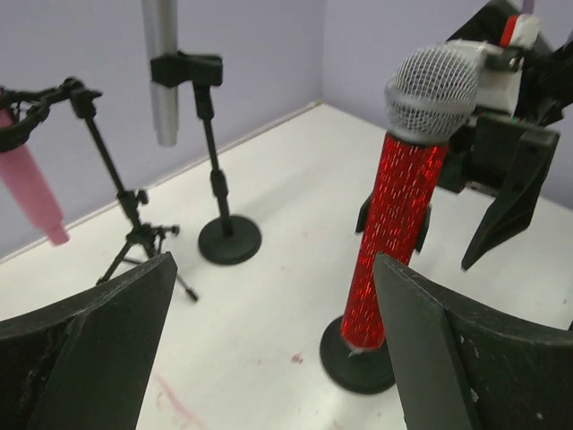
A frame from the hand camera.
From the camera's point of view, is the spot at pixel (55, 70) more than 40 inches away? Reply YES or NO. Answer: NO
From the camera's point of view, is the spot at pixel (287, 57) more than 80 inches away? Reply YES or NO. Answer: NO
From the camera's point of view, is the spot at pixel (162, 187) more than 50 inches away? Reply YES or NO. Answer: NO
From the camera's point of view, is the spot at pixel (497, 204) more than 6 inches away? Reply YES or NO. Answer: YES
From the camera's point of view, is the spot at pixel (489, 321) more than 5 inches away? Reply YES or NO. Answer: NO
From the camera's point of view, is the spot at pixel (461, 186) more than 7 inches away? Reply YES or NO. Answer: YES
